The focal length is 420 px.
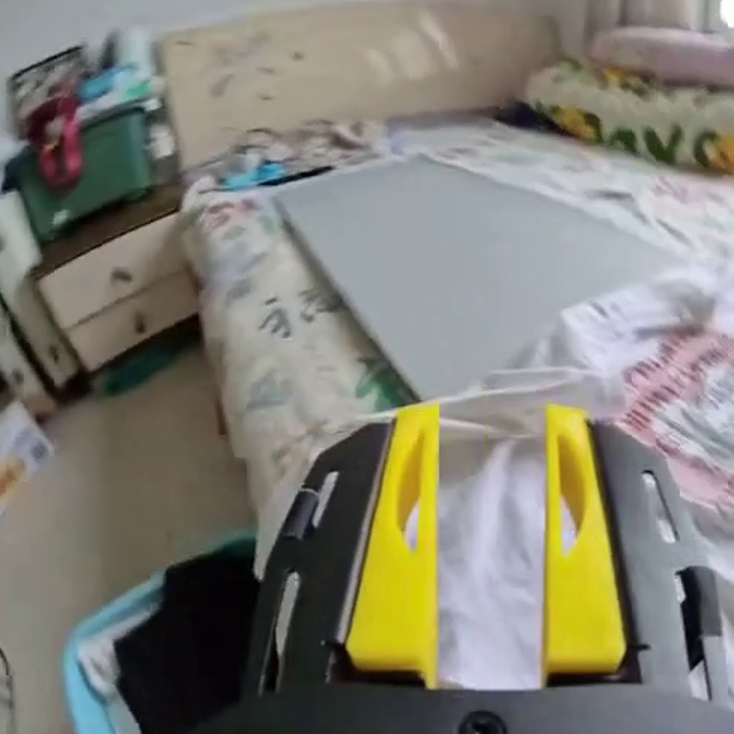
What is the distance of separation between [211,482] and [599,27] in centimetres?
295.4

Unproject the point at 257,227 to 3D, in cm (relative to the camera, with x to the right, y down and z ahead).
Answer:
(-29.2, -35.3, 107.2)

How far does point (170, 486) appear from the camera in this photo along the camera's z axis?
1228 millimetres

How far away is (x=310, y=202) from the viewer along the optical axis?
45.34 inches

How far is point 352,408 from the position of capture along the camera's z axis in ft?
1.548

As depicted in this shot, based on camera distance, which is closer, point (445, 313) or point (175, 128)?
point (445, 313)

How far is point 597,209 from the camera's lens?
804mm

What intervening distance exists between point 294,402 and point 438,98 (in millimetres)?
2261

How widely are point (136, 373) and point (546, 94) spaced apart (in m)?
2.182

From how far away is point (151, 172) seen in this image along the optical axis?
169.0 cm

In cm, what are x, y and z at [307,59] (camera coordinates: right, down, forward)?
(-39.1, -151.0, 183.6)

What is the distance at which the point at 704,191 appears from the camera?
90.7 cm

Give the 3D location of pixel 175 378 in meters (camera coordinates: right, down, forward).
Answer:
(-0.777, 0.034, 1.659)

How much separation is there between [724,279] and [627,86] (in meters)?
1.440

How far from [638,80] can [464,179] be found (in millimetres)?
1150

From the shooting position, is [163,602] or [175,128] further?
[175,128]

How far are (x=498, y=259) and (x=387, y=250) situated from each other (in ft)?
0.687

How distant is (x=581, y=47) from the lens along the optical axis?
1970 millimetres

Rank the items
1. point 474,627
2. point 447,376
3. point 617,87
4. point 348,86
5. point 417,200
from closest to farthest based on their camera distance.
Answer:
point 474,627 → point 447,376 → point 417,200 → point 617,87 → point 348,86

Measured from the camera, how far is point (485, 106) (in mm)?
2199

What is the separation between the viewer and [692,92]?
3.618 ft

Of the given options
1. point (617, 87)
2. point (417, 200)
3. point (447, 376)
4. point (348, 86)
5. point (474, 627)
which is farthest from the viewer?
point (348, 86)
